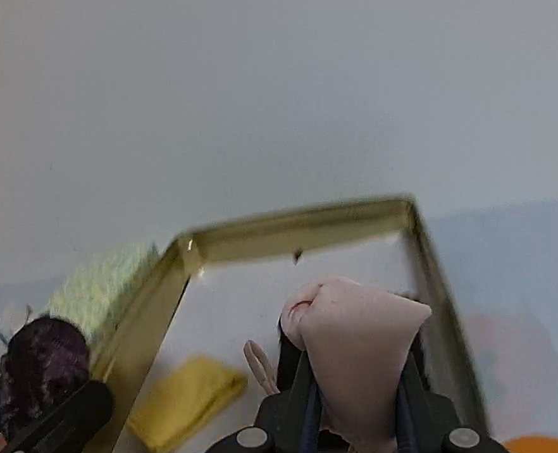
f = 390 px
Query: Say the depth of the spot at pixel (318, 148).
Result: 30 cm
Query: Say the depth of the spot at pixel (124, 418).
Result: 19 cm
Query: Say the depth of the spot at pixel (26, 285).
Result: 43 cm
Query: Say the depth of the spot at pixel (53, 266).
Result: 41 cm
